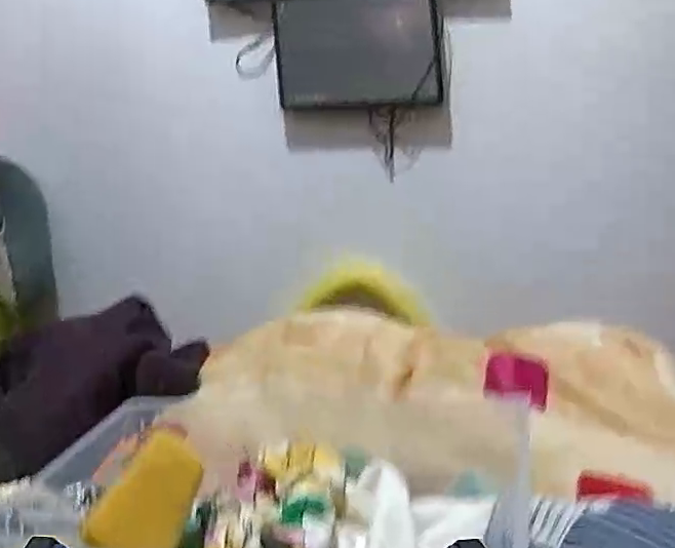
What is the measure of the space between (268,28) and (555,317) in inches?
40.70

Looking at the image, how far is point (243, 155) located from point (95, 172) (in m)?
0.452

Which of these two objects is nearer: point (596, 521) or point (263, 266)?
point (596, 521)

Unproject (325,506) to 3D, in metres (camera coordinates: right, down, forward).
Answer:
(-0.003, 0.087, 0.228)

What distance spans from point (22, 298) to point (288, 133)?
876mm

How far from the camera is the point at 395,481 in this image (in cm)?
26.2

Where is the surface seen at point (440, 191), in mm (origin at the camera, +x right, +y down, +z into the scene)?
(257, -210, 1568)

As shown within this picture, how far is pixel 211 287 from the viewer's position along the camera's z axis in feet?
5.707

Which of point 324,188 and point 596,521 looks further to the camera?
point 324,188

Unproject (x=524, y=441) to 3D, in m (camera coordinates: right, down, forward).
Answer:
(0.091, 0.077, 0.289)

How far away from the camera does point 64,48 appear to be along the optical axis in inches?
65.57

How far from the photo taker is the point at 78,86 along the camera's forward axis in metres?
1.681

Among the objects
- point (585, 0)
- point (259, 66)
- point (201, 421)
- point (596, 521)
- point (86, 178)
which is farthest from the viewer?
point (86, 178)

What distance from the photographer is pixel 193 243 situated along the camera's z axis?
1.722m

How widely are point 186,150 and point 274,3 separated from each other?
0.468m

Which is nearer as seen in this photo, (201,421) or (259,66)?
(201,421)

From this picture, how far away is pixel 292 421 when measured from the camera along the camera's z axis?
1.225ft

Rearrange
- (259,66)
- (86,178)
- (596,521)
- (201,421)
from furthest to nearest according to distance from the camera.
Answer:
(86,178) → (259,66) → (201,421) → (596,521)

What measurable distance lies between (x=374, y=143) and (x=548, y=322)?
24.68 inches

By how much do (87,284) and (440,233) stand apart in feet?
3.396

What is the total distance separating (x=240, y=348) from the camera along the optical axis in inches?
36.38

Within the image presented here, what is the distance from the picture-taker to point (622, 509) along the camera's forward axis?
0.319 m

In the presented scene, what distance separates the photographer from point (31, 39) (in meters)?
1.676
